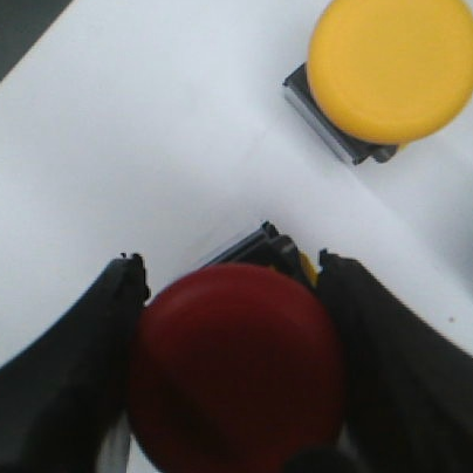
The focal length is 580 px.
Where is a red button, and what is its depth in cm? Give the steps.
Pixel: (235, 362)
Edge pixels: (131, 368), (343, 368)
Apparent size = 343 − 131 = 212 px
Real size ≈ 3.4 cm
Distance = focal length × real size / apparent size = 580 × 3.4 / 212 = 9.3 cm
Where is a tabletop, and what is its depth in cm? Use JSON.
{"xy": [146, 146], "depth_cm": 20.9}
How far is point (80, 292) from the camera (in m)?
0.209
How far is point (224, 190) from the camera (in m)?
0.207
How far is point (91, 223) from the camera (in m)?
0.209
